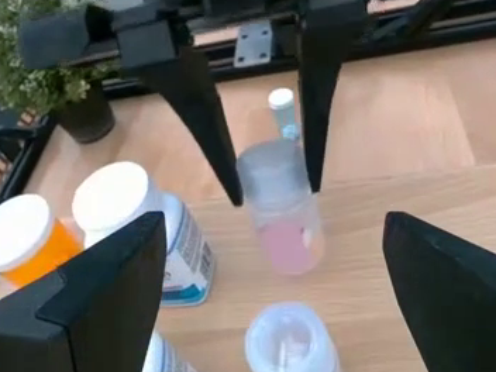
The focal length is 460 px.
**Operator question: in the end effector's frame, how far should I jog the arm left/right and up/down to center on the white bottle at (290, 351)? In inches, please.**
0.4 in to the right, then 2.6 in down

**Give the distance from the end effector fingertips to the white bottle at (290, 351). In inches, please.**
2.9 in

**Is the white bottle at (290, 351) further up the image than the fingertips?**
no

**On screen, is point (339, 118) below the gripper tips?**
no

